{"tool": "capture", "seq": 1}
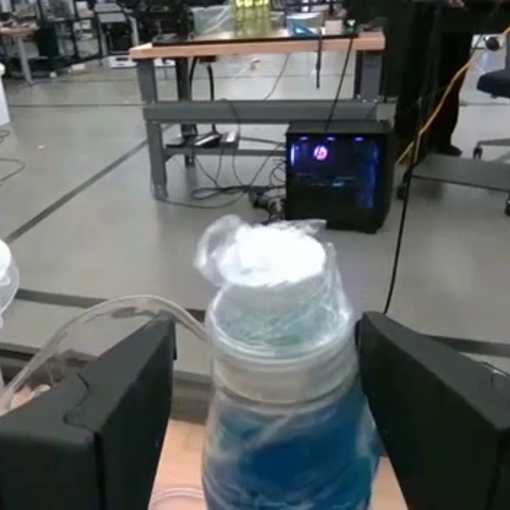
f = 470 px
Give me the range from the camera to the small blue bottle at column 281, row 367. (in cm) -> 9.7 cm.
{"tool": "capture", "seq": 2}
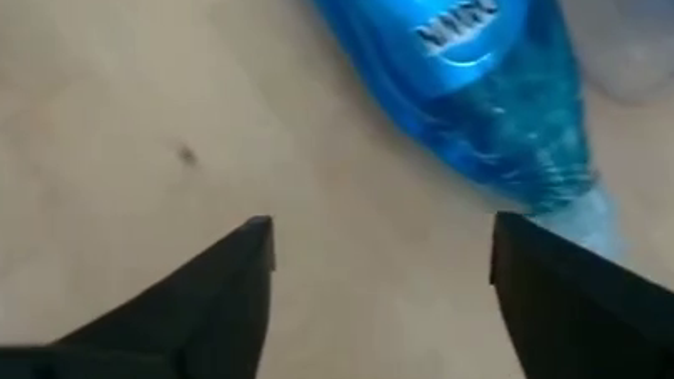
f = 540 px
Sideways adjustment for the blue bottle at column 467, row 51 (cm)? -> 3.5 cm to the right, roughly.
